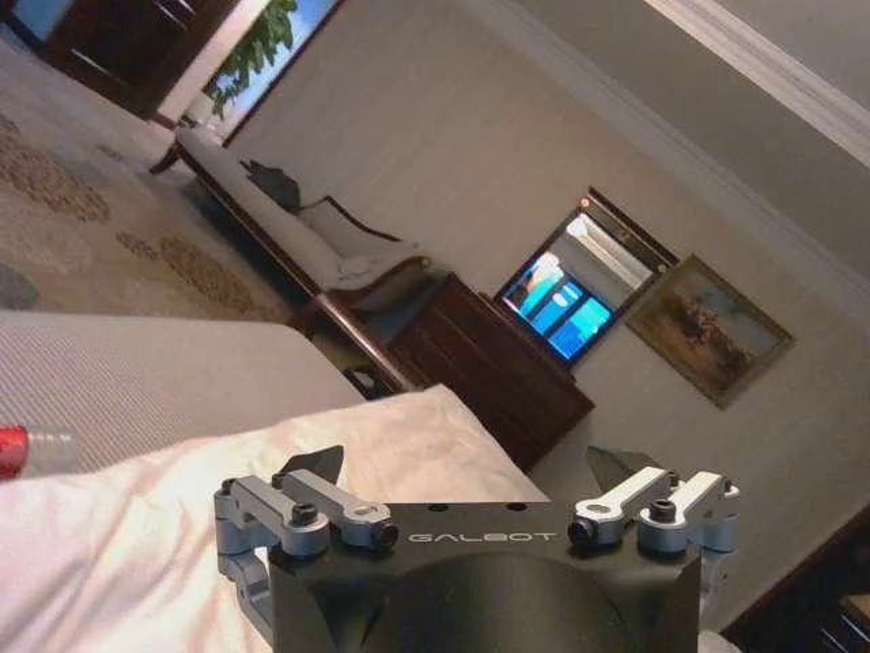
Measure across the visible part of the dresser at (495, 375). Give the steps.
Actual size ≈ 111.5 cm
Edges: (420, 309), (563, 434)
Apparent size = sqrt((563 - 420)^2 + (434 - 309)^2) = 190 px
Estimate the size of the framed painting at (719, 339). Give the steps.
Actual size ≈ 81.7 cm
Edges: (658, 286), (759, 375)
Apparent size = sqrt((759 - 658)^2 + (375 - 286)^2) = 135 px
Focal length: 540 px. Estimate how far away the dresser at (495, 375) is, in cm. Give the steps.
Distance from the camera = focal length * actual size / apparent size = 540 * 111.5 / 190 = 316.9 cm
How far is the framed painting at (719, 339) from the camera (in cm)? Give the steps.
Distance from the camera = focal length * actual size / apparent size = 540 * 81.7 / 135 = 326.8 cm
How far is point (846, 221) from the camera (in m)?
2.801
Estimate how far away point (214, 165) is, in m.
3.333
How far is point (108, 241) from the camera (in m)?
2.322
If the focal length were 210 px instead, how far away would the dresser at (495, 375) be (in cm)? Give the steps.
Distance from the camera = focal length * actual size / apparent size = 210 * 111.5 / 190 = 123.2 cm
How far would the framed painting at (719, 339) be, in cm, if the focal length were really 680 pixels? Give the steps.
Distance from the camera = focal length * actual size / apparent size = 680 * 81.7 / 135 = 411.5 cm
